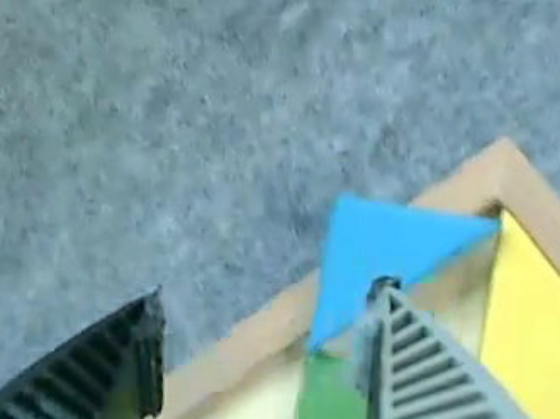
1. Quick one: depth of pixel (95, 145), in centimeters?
19.7
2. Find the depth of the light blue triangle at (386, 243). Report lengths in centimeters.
16.6
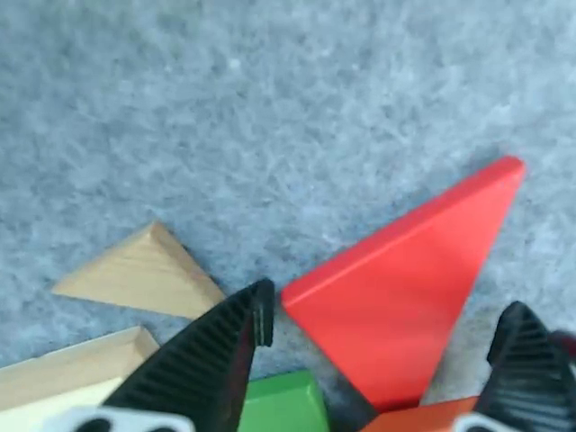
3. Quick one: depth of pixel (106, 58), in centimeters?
8.8
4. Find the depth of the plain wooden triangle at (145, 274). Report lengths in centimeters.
10.1
